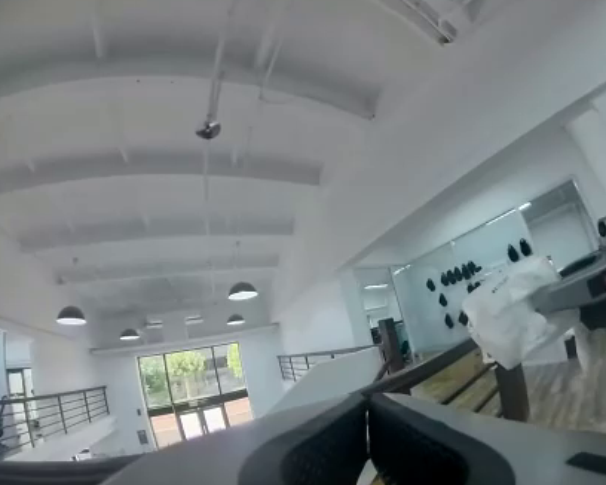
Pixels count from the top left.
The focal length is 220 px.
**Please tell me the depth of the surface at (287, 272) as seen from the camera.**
Its depth is about 521.5 centimetres.

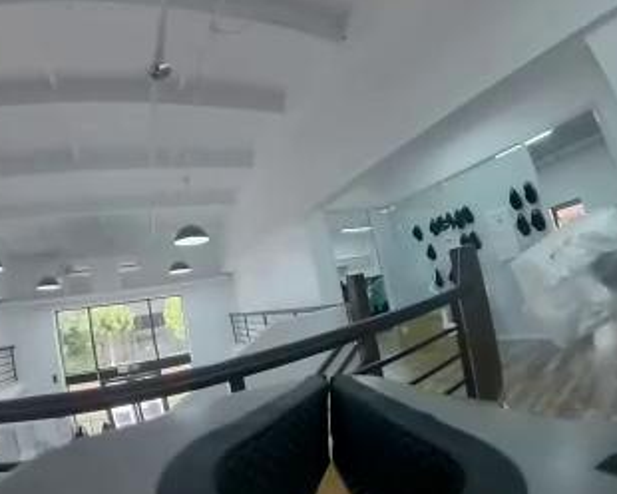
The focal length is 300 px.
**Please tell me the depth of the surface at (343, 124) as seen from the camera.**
Its depth is about 272.3 centimetres.

